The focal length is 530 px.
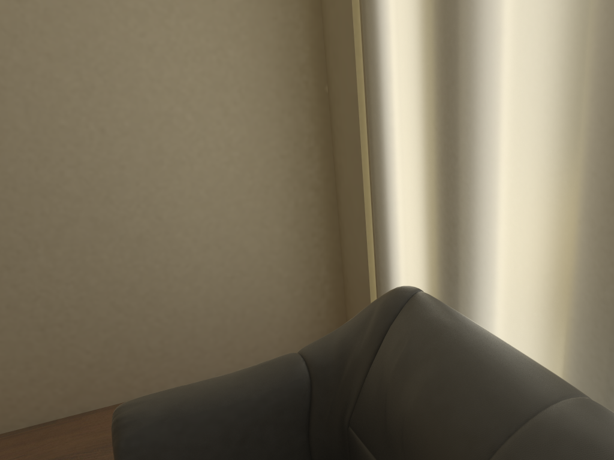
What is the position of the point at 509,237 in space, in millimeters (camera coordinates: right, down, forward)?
(495, 18, 1300)

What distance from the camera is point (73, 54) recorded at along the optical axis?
206 cm

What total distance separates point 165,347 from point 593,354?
6.32 feet

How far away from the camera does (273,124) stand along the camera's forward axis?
2.37 m

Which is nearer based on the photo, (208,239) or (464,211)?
(464,211)

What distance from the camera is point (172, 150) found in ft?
7.46

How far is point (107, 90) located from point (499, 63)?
1552mm

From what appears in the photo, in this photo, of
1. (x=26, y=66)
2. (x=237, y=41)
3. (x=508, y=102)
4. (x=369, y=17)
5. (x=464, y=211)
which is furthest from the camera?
(x=237, y=41)

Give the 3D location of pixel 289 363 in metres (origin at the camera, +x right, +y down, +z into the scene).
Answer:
(-0.05, 0.38, 1.52)

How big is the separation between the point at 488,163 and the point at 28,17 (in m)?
1.74

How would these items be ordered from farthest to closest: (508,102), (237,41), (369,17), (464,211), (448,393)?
1. (237,41)
2. (369,17)
3. (464,211)
4. (508,102)
5. (448,393)

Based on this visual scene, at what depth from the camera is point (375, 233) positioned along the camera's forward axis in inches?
83.8

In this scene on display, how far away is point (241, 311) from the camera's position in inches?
102

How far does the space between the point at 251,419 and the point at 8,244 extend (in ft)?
4.56

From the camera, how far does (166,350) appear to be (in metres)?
2.53

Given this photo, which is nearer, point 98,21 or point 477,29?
point 477,29

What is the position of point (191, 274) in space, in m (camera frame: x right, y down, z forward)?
(-0.53, 0.21, 2.46)

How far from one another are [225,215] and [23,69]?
98cm

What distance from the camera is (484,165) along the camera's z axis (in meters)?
1.34

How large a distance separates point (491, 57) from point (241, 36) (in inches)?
50.4

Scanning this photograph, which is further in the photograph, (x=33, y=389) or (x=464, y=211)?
(x=33, y=389)

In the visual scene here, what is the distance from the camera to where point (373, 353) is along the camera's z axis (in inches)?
54.4

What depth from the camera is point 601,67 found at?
953 millimetres
